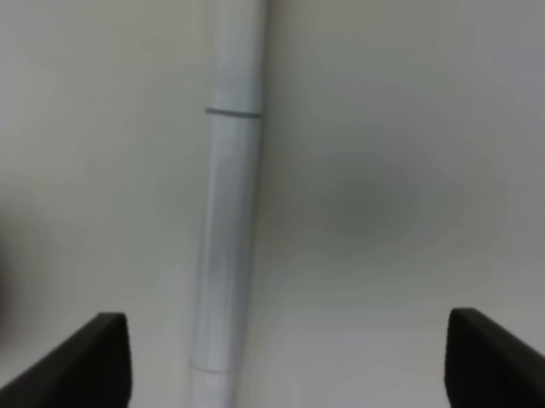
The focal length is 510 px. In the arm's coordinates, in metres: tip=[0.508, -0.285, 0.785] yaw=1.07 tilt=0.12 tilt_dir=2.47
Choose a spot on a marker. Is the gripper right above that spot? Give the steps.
Marker: pixel (226, 238)
Going straight down, the gripper lands at: (280, 257)
Gap right in the picture: about -0.017 m
Gap up in the picture: about 0.010 m
Picture right, in the arm's axes = (cos(yaw), sin(yaw)) = (cos(1.07), sin(1.07)) = (0.480, 0.877)
Picture up, in the arm's axes = (-sin(yaw), cos(yaw)) = (-0.877, 0.480)
Move = gap right * picture right + gap up * picture up = -0.017 * (0.480, 0.877) + 0.010 * (-0.877, 0.480) = (-0.017, -0.010) m
New position = tip + move = (0.508, -0.285) + (-0.017, -0.010) = (0.491, -0.295) m
Length of the move = sqrt((-0.017)^2 + (-0.010)^2) = 0.01972 m
Lined up (within 0.02 m)? 0.01972 < 0.02, so yes
